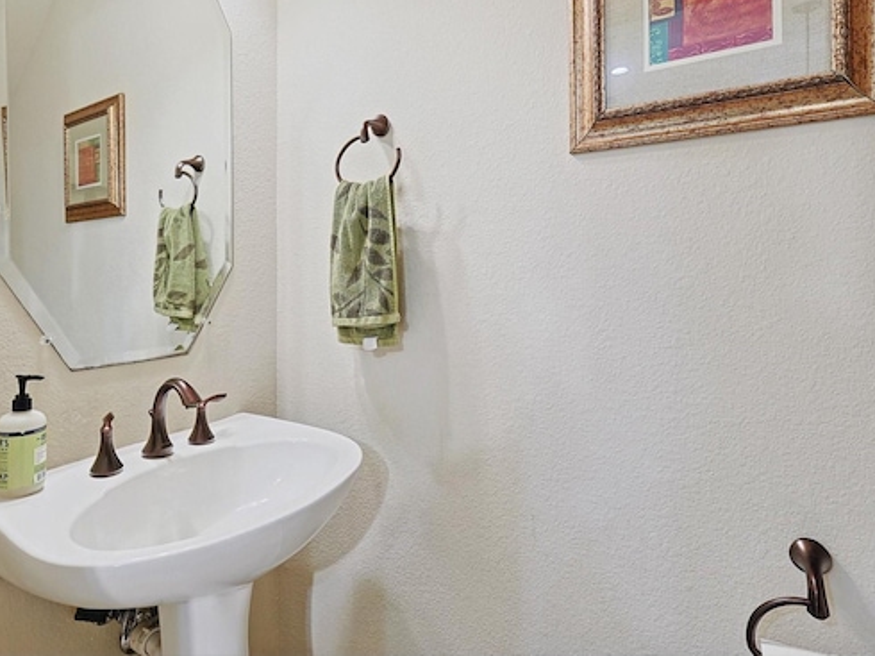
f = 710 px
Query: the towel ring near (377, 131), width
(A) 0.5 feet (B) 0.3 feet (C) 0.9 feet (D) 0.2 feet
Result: A
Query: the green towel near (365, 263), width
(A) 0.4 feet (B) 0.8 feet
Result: A
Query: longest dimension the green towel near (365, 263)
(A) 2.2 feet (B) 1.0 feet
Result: B
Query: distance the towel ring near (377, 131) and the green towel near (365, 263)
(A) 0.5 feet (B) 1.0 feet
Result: B
